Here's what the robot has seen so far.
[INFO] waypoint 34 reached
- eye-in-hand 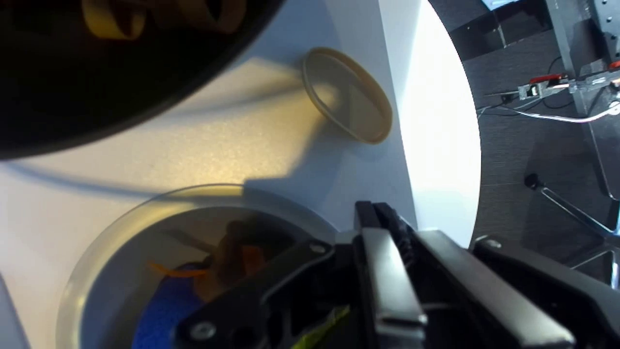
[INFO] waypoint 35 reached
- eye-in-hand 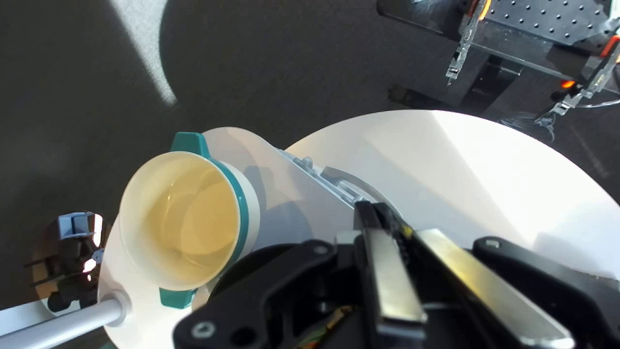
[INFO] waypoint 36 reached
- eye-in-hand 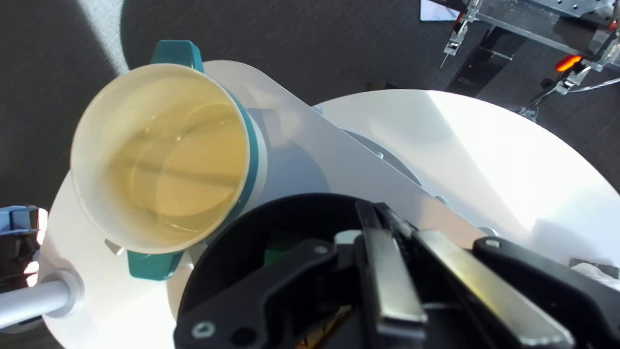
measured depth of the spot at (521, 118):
70.5 cm
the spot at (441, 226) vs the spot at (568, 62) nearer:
The spot at (441, 226)
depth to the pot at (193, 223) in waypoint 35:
37.9 cm
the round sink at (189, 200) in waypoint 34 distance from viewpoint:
18.0 cm
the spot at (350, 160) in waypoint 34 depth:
18.2 cm
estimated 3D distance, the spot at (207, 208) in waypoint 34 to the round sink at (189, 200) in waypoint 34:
1.0 cm
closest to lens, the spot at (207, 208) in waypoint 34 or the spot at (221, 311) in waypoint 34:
The spot at (221, 311) in waypoint 34
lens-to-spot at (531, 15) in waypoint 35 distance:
61.2 cm
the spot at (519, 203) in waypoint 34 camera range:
150.7 cm
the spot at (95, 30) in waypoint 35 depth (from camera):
193.2 cm
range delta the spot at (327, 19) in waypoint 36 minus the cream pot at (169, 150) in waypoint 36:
128.0 cm
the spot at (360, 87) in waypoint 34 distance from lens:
17.3 cm
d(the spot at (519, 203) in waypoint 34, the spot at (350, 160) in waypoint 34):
158.3 cm
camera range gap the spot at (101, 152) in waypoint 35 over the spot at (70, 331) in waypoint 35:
149.3 cm
